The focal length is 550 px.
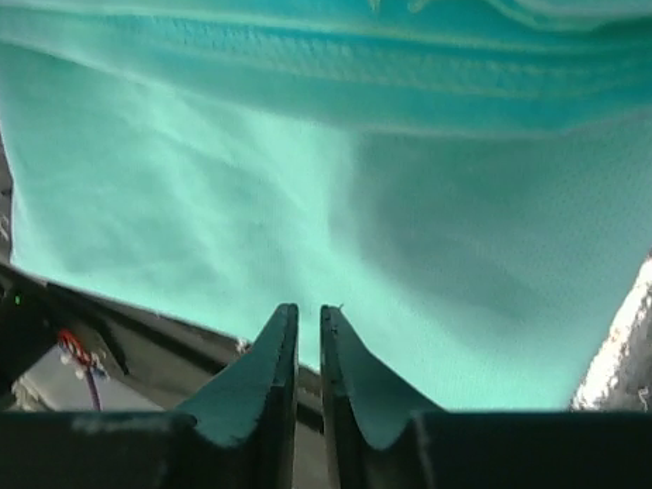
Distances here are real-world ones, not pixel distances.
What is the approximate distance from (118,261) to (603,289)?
6.57 inches

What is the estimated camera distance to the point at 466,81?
108 millimetres

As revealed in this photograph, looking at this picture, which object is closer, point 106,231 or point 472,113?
point 472,113

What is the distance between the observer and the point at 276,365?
10.2cm

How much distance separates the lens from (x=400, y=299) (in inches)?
7.07

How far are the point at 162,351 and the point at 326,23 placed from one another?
1.106ft

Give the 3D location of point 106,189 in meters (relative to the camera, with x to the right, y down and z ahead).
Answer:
(-0.082, -0.020, 0.203)

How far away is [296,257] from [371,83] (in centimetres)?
8.5

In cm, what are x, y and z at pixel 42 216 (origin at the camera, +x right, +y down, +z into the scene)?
(-10.9, -1.1, 20.9)

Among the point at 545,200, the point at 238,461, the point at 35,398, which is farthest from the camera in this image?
the point at 35,398

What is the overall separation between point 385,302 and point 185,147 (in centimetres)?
8.5

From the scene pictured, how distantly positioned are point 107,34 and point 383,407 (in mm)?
118

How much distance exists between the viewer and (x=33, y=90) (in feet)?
0.629

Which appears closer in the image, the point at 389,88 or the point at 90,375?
the point at 389,88

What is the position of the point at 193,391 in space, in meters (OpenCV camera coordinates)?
(-0.100, 0.111, 0.413)

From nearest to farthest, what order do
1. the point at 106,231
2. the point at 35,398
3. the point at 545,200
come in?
the point at 545,200
the point at 106,231
the point at 35,398

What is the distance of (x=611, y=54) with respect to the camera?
100 millimetres

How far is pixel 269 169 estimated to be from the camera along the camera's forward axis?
174mm

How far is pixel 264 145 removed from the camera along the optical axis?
0.555 ft

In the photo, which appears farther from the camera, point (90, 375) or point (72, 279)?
point (90, 375)

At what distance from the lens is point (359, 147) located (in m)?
0.151

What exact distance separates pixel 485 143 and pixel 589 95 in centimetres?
3.1

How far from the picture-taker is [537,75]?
10.6cm
